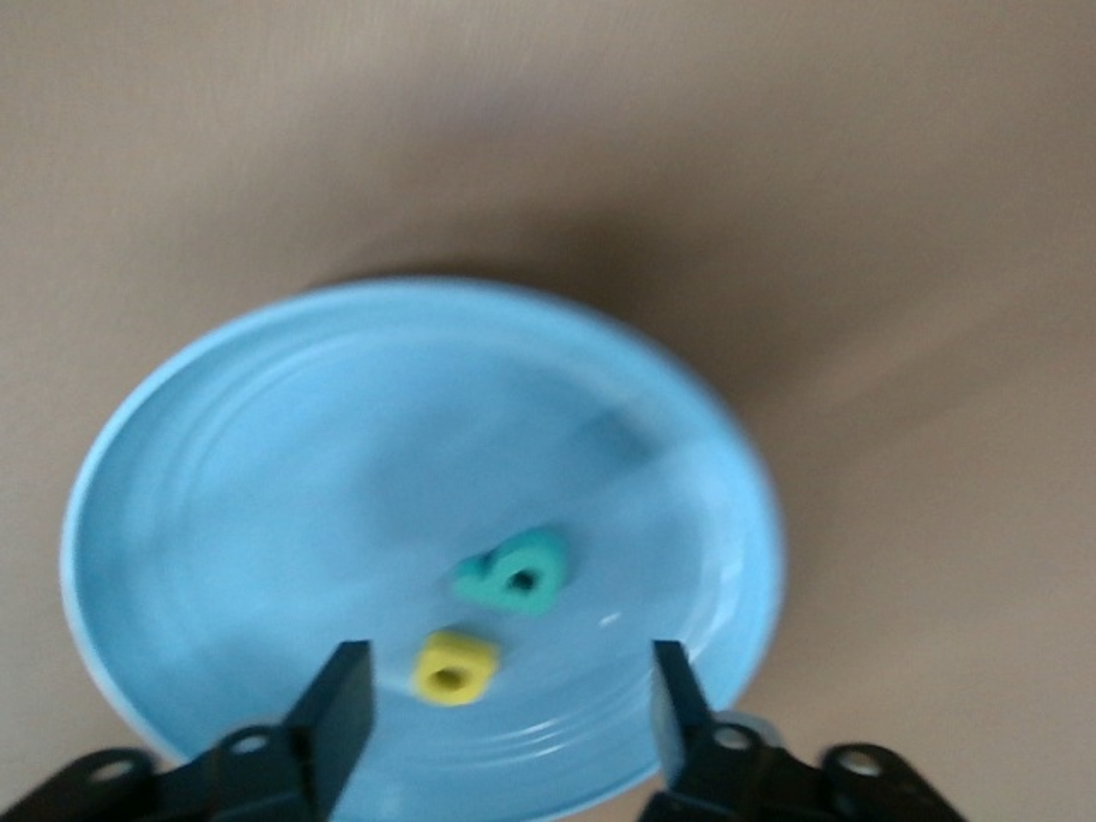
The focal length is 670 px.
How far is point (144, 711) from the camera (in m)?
0.19
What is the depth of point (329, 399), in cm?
17.4
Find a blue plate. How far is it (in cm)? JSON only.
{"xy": [257, 516], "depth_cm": 18.8}
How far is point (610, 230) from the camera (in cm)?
16.8
